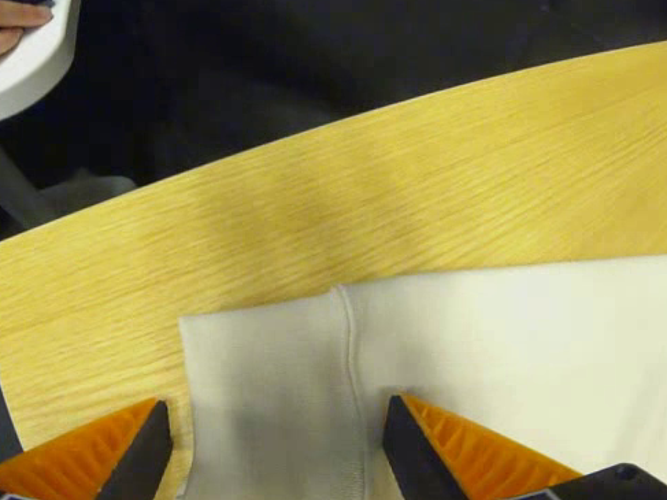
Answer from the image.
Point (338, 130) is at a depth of 196 mm.
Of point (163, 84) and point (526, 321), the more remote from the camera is point (163, 84).
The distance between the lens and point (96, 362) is 143 mm.
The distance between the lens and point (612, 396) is 155 mm.
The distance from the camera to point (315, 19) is 620 mm.
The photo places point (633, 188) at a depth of 208 mm.
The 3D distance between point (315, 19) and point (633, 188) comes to 596 mm.
